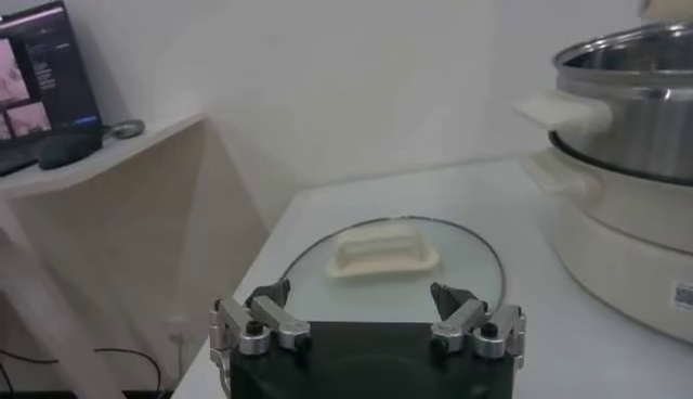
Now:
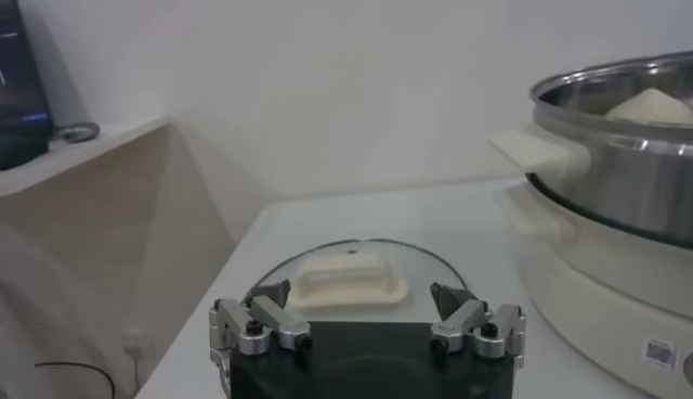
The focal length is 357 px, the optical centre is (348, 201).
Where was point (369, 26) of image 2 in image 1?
[391, 13]
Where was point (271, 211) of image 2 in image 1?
[302, 198]
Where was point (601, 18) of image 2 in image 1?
out of view
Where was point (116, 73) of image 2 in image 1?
[155, 74]
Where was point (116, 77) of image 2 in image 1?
[155, 78]
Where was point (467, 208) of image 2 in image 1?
[493, 185]
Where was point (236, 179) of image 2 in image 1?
[268, 169]
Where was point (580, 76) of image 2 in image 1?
[603, 43]
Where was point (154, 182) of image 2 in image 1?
[192, 176]
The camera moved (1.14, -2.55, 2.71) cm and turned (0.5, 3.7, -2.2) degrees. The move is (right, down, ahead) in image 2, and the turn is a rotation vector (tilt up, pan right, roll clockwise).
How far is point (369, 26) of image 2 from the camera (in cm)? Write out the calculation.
Match in image 1: (391, 13)
Lens distortion: small
Without the rotation = (391, 13) rotated by (-0.5, -3.7, 2.2) degrees = (375, 19)
Parallax in y = 19 - 26 = -7 px, too small to triangulate
Depth ≈ 59.6 cm
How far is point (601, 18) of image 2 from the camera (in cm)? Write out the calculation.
Match in image 1: out of view, so can't triangulate
Depth ≈ 55.0 cm
